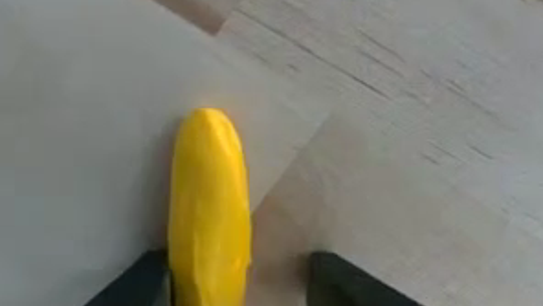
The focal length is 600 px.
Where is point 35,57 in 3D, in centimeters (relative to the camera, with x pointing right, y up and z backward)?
(-3.6, 1.5, -8.8)

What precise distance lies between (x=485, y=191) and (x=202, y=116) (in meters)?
0.051

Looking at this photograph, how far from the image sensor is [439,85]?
0.097 metres

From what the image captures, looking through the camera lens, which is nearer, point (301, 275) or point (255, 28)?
point (255, 28)

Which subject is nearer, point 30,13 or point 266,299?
point 30,13

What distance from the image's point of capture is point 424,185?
0.345 feet

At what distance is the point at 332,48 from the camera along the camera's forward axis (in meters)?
0.093

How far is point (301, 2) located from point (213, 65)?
16 mm

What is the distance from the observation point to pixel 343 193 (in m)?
0.104

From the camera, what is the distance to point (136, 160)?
3.84 inches

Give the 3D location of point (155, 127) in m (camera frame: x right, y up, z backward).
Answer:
(-0.019, 0.004, -0.095)

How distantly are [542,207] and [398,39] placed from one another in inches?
1.66

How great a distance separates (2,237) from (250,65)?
2.12 inches

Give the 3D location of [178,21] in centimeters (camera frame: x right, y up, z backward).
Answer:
(-1.4, 2.0, -8.8)

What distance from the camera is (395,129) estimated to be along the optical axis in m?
0.100

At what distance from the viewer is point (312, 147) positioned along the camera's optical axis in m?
0.100

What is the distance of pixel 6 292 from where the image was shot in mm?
107

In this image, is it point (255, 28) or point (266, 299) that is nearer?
point (255, 28)

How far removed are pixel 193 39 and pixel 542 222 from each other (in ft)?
0.229

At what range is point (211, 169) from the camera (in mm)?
91
